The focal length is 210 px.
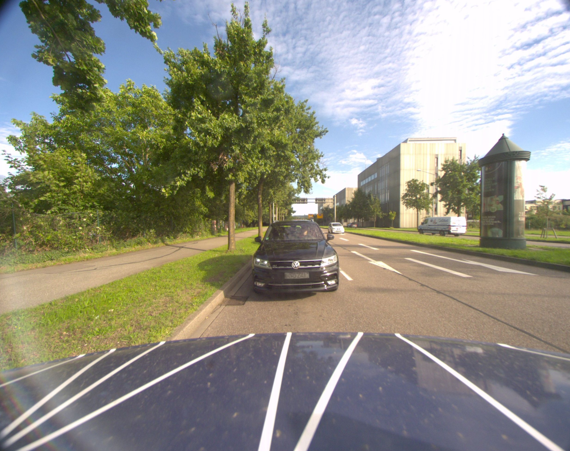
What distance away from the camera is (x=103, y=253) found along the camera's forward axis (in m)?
9.06

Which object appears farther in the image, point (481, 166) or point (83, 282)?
point (481, 166)

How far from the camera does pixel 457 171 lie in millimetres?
27596

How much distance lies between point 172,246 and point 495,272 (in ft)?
50.2

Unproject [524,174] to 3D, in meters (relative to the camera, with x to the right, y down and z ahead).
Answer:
(10.60, -2.25, 9.09)

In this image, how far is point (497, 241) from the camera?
9338 millimetres

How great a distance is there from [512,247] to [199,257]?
45.6 ft

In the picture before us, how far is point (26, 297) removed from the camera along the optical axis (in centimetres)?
448

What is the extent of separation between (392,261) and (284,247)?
566cm

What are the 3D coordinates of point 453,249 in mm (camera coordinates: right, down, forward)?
(8192, 1147, 10027)

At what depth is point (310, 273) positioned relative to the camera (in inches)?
148

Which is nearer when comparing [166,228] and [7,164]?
[7,164]

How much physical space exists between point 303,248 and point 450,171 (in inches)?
1346

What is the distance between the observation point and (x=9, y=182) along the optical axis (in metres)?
7.92

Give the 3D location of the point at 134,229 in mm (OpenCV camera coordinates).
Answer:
(-7716, 220, 11010)

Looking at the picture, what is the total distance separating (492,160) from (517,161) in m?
0.81

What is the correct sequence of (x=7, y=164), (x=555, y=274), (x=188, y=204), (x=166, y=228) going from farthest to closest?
(x=188, y=204)
(x=166, y=228)
(x=7, y=164)
(x=555, y=274)

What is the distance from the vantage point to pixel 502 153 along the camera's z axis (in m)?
9.34

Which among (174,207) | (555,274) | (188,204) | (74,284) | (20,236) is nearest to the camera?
(74,284)

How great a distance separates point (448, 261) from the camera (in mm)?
8125

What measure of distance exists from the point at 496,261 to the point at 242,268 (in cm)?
937

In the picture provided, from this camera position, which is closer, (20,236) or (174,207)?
(20,236)

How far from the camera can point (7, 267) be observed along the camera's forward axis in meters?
6.07
